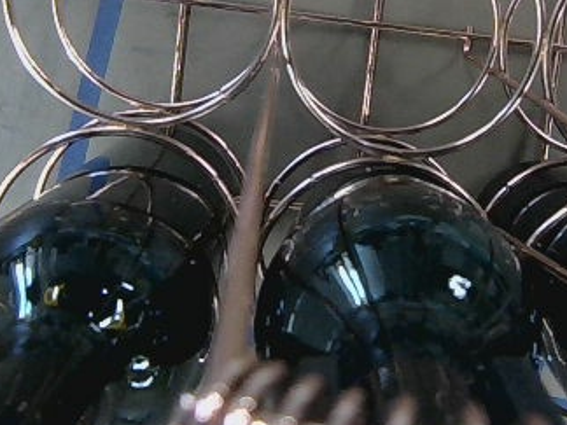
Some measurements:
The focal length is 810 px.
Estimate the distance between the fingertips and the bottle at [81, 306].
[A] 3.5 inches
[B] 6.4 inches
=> A
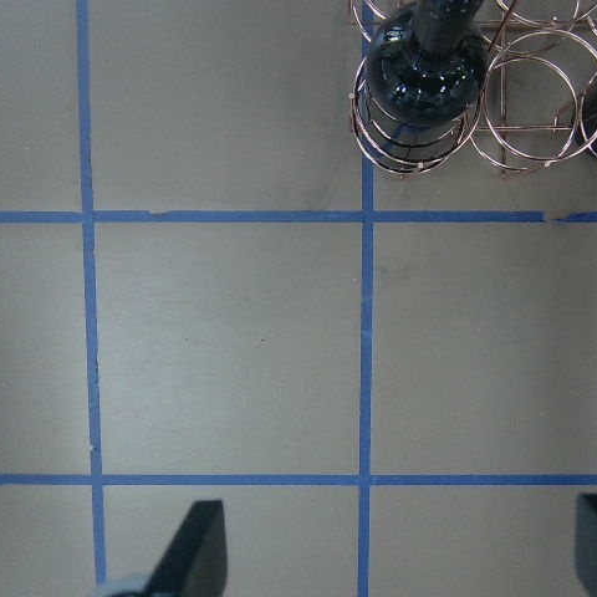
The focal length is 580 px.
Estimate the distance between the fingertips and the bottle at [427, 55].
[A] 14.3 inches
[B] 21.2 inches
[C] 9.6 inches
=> C
